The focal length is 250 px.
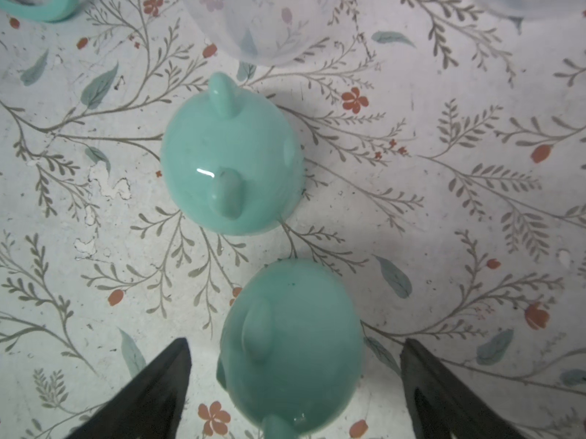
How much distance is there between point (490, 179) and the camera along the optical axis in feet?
0.435

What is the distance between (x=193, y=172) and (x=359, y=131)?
0.304 ft

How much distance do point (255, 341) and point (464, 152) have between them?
14.0cm

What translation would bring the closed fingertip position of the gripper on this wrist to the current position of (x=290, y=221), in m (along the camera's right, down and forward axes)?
(-0.003, -0.048, 0.045)

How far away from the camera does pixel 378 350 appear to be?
136 mm

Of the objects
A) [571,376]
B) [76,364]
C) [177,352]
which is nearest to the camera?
[177,352]

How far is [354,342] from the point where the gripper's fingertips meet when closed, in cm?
2.5

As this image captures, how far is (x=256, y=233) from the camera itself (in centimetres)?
12.0

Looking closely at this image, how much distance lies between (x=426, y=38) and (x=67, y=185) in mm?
228

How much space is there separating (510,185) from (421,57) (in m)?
0.082

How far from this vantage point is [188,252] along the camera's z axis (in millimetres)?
145

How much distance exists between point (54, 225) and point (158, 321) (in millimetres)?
86

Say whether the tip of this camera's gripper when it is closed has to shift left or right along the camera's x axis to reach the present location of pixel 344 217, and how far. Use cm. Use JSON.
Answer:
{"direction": "right", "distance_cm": 2.7}

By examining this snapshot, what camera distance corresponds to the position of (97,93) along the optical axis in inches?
6.03

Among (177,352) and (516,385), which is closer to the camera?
(177,352)

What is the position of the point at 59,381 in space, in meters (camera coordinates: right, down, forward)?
(-0.139, 0.090, 0.150)

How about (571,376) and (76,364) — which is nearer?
(571,376)

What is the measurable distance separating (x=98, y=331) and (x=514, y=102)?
0.267 meters

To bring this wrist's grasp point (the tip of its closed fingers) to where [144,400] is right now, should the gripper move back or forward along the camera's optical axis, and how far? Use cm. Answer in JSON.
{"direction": "back", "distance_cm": 2.6}

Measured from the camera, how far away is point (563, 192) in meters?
0.129

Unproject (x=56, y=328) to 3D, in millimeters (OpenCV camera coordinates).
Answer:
(-142, 61, 151)

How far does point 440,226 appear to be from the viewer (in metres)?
0.134

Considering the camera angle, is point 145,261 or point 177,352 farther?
point 145,261

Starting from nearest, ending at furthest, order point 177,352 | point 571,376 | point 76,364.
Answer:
point 177,352 → point 571,376 → point 76,364

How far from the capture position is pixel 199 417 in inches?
5.59

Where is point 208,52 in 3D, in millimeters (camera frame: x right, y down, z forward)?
(-51, -94, 147)

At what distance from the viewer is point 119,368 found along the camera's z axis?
0.481 feet
